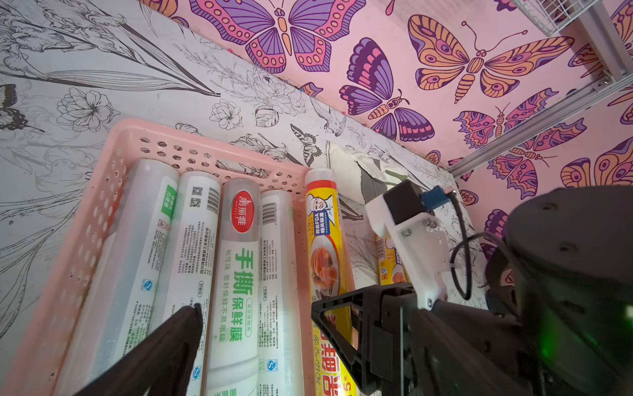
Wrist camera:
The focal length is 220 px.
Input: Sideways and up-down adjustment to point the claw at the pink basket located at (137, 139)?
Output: Translate 17 centimetres left and 3 centimetres up.
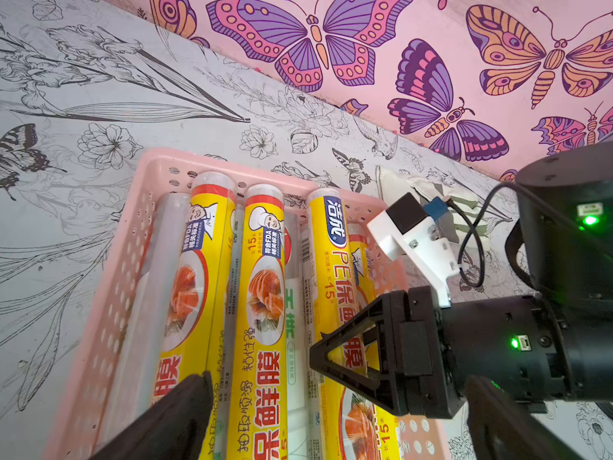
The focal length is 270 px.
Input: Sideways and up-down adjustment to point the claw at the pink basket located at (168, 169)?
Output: Translate 15 centimetres left and 3 centimetres up.
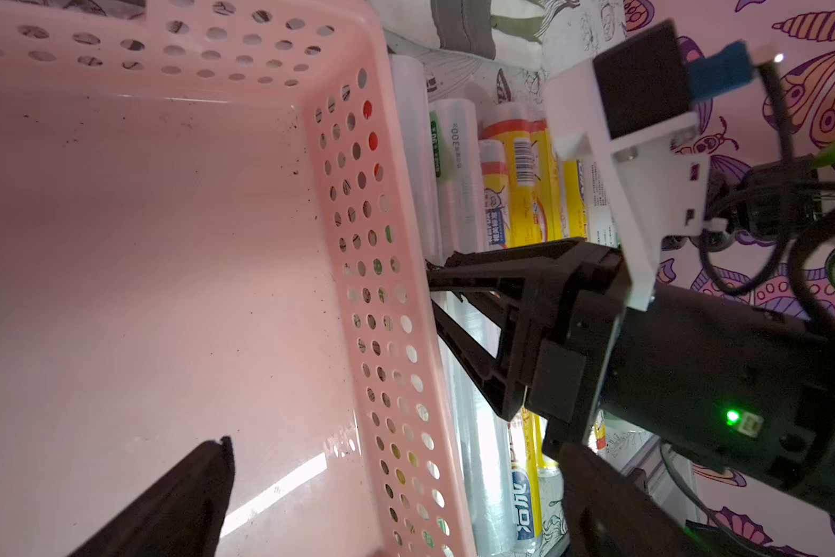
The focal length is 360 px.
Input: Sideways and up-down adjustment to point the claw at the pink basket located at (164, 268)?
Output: Translate 11 centimetres left and 1 centimetre up.
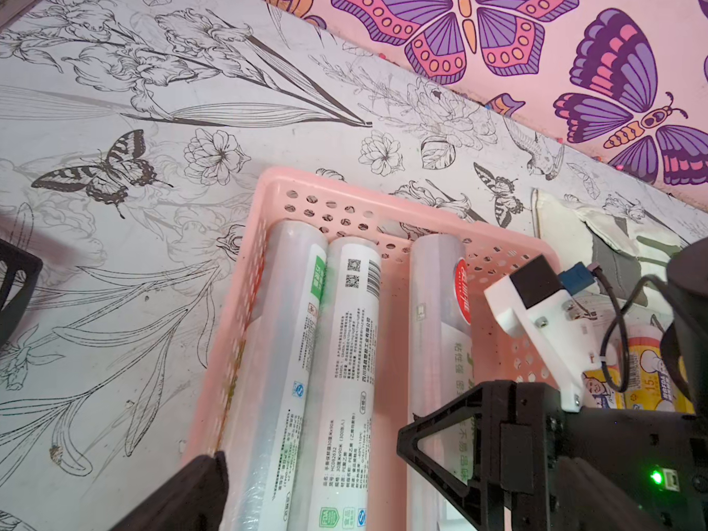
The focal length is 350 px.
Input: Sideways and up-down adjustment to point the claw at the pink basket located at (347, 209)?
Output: Translate 3 centimetres left and 1 centimetre up.
